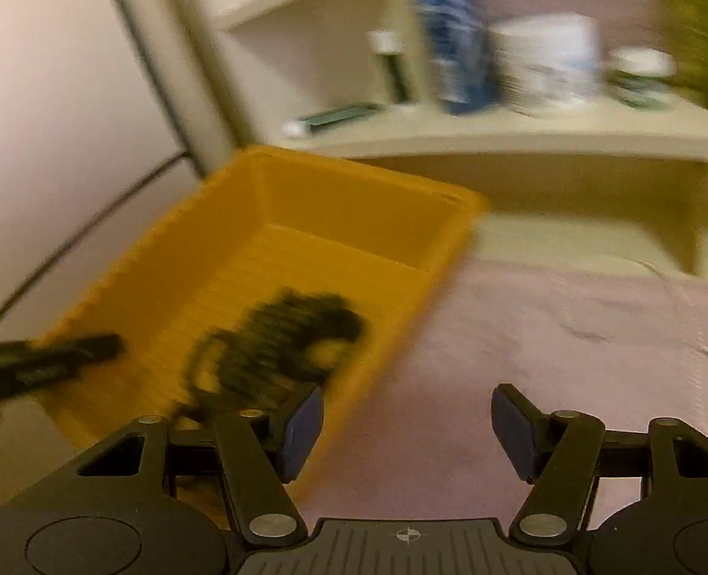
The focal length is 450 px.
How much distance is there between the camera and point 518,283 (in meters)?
0.30

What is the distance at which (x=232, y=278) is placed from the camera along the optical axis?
1.253ft

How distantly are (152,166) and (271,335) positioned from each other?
363mm

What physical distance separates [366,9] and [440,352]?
11.54 inches

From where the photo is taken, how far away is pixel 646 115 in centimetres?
22.1

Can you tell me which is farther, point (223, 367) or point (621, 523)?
point (223, 367)

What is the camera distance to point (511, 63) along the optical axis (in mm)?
252

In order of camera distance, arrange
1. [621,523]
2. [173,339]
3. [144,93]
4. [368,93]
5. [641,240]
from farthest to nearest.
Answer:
[144,93] > [368,93] > [173,339] > [641,240] > [621,523]

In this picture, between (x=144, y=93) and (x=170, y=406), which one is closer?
(x=170, y=406)

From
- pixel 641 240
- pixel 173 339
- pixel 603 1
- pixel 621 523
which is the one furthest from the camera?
pixel 173 339

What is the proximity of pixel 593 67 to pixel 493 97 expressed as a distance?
0.08m

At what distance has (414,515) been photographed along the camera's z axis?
20.2 centimetres

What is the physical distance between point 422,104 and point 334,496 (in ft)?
0.96

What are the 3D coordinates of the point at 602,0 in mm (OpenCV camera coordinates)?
(157, -189, 226)

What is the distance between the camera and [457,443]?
0.736 ft

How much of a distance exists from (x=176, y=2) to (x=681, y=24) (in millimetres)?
507

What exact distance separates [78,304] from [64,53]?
331 mm

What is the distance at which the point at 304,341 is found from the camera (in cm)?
28.7

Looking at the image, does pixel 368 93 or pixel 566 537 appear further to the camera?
pixel 368 93

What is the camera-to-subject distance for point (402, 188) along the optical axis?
0.32m

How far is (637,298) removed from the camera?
246 millimetres

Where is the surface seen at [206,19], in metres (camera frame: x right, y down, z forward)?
(-0.129, -0.221, 0.327)

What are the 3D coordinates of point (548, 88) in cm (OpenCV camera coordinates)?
(11.6, -12.2, 24.4)
